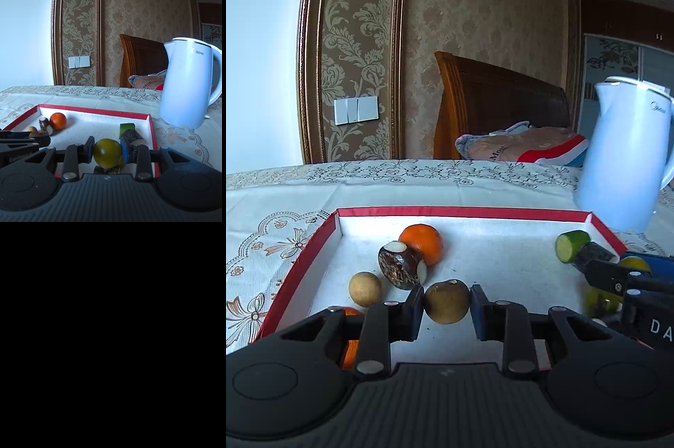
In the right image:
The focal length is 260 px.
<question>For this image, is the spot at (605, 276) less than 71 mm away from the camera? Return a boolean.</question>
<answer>false</answer>
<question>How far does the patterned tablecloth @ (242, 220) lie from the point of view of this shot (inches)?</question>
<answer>11.9 in, roughly.</answer>
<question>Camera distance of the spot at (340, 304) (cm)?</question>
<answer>About 19.6 cm from the camera.</answer>
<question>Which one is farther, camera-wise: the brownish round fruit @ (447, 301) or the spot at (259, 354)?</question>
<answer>The brownish round fruit @ (447, 301) is more distant.</answer>
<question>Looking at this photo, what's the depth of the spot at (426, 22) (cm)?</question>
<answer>Somewhere near 89.5 cm.</answer>
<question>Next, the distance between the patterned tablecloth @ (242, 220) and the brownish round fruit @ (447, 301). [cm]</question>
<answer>Roughly 36.2 cm.</answer>
